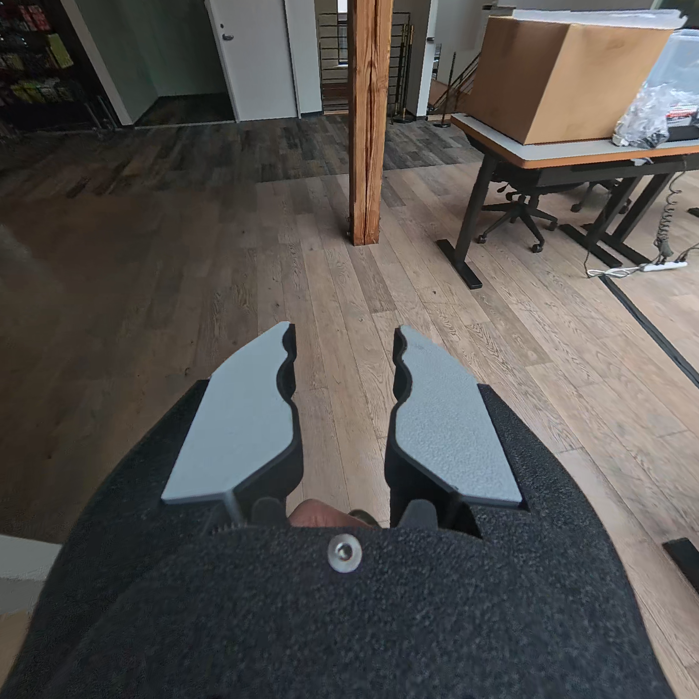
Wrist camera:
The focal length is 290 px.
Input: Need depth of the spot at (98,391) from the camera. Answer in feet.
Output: 4.7 ft.
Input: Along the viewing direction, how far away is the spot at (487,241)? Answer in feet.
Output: 7.4 ft.
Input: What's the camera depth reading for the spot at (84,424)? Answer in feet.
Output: 4.4 ft.
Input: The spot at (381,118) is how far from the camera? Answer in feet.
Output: 5.4 ft.
